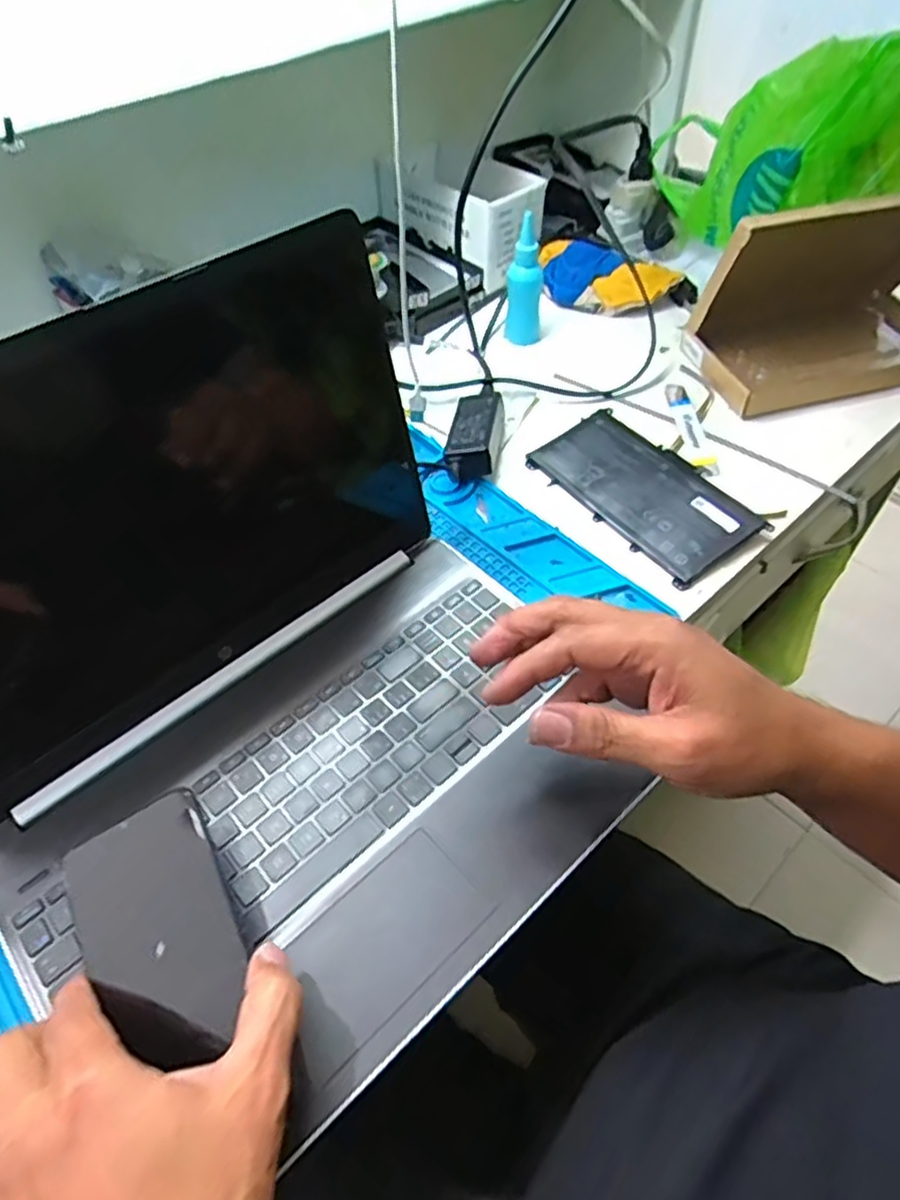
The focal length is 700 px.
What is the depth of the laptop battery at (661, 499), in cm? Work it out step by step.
Endpoints: (569, 429), (726, 558)
Actual span ~ 16.6 cm
Span in the image = sqrt((726 - 569)**2 + (558 - 429)**2) = 203 px
Distance = focal length * actual span / span in the image = 700 * 16.6 / 203 = 57.2 cm
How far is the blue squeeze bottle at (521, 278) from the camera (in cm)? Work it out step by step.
Endpoints: (526, 211), (522, 346)
Actual span ~ 13.4 cm
Span in the image = sqrt((526 - 522)**2 + (346 - 211)**2) = 135 px
Distance = focal length * actual span / span in the image = 700 * 13.4 / 135 = 69.5 cm
